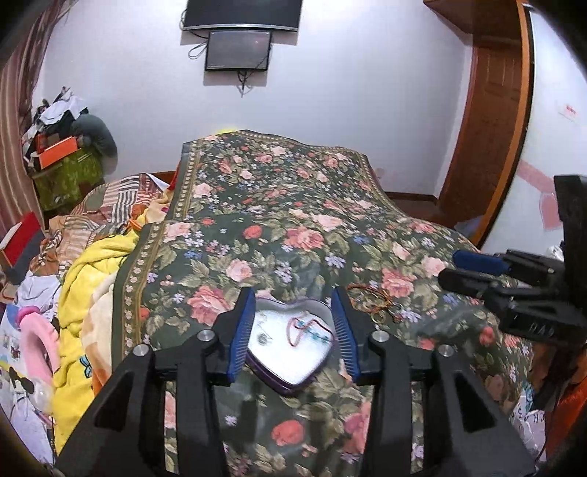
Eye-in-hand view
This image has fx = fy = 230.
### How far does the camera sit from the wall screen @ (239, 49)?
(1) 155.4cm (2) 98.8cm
(2) 98.8cm

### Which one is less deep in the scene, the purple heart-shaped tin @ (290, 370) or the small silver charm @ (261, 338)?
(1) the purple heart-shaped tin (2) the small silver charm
(1) the purple heart-shaped tin

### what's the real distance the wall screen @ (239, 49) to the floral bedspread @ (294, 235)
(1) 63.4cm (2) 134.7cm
(2) 134.7cm

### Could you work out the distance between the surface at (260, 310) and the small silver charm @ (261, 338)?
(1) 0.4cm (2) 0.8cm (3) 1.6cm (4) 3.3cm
(4) 3.3cm

